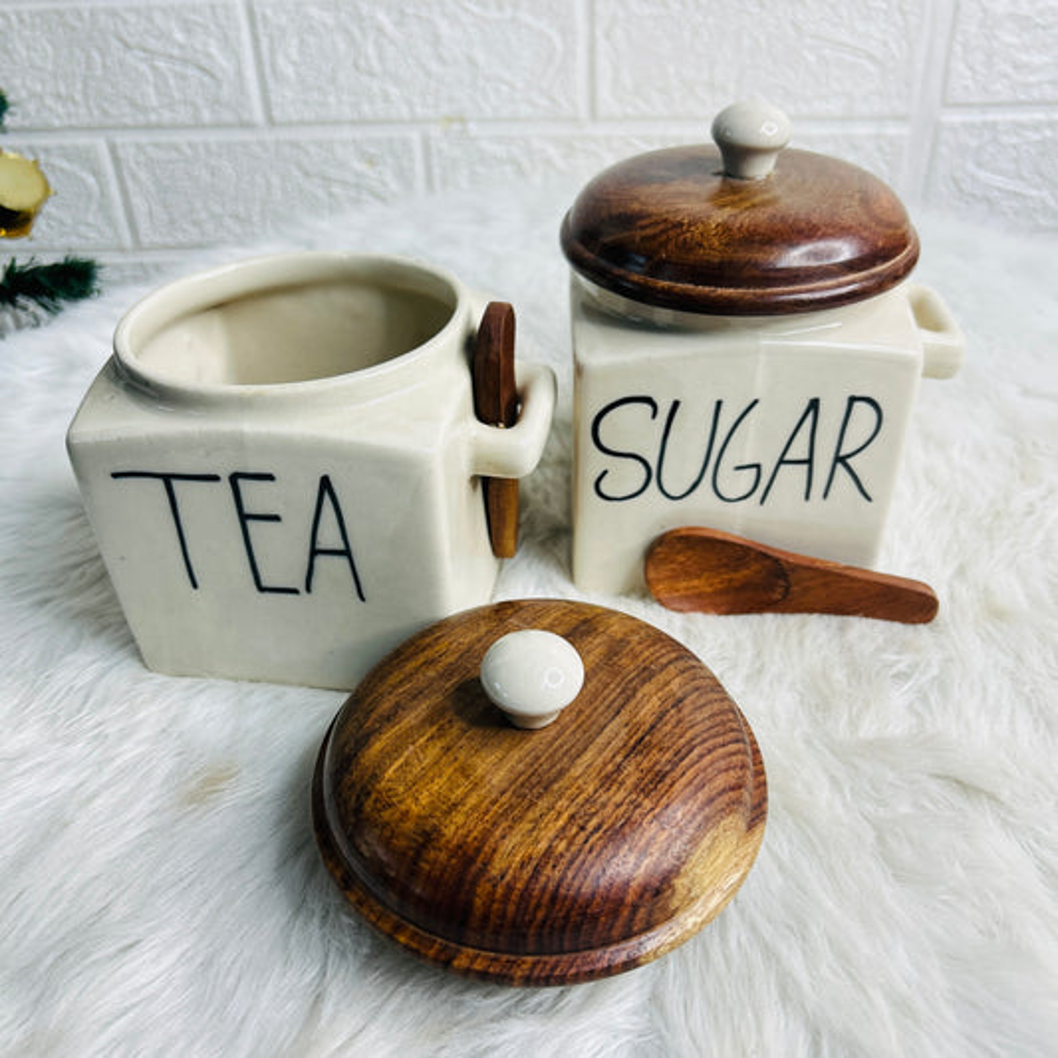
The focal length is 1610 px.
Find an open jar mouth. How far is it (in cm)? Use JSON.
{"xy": [286, 324], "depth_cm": 47.1}
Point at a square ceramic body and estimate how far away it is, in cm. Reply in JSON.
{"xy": [294, 465], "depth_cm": 39.7}
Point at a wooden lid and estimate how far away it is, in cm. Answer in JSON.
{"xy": [540, 802], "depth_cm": 35.7}
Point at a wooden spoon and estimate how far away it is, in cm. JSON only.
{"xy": [773, 580], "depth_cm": 45.2}
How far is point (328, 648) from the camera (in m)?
0.430
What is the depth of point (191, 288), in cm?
44.8
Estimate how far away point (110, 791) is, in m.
0.408
